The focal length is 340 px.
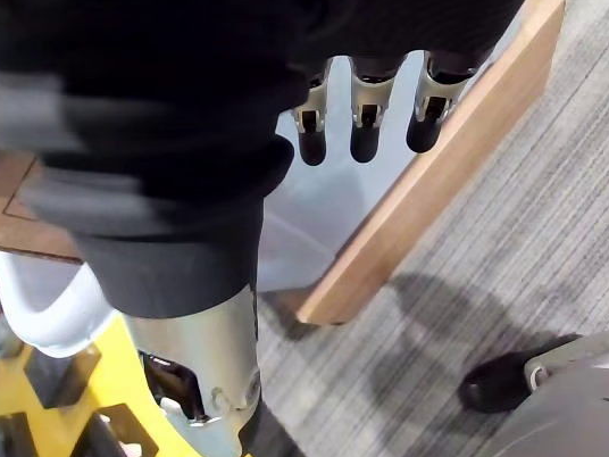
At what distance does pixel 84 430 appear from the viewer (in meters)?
0.507

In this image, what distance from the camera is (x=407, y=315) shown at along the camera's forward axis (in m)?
0.592

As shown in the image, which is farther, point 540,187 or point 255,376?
point 540,187

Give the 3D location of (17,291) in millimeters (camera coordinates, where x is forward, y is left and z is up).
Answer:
(231, 190, -42)

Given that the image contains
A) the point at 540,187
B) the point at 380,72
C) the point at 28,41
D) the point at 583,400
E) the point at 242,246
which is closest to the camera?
the point at 28,41

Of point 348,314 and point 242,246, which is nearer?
point 242,246

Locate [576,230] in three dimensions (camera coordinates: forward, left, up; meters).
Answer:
(0.503, -0.405, -0.003)

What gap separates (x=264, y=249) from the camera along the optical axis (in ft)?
1.010

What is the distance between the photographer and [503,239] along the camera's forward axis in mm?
546

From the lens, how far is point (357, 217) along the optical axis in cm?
42.3

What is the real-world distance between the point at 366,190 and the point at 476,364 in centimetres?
35.1

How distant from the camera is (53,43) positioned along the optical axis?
0.038m

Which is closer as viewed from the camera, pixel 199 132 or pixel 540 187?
pixel 199 132

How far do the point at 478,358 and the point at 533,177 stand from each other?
11.81 inches

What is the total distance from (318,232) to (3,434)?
709 mm

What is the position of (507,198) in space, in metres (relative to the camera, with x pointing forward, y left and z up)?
(0.556, -0.331, 0.049)

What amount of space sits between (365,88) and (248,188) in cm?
8.6

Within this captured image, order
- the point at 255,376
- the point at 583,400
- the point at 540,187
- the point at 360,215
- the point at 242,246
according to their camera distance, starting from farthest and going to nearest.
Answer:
the point at 540,187
the point at 360,215
the point at 583,400
the point at 255,376
the point at 242,246

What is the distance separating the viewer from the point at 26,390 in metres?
0.673

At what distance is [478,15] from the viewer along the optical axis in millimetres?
62

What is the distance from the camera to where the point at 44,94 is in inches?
1.64

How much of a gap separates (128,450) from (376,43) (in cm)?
60.0

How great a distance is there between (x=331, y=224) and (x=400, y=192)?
121 mm
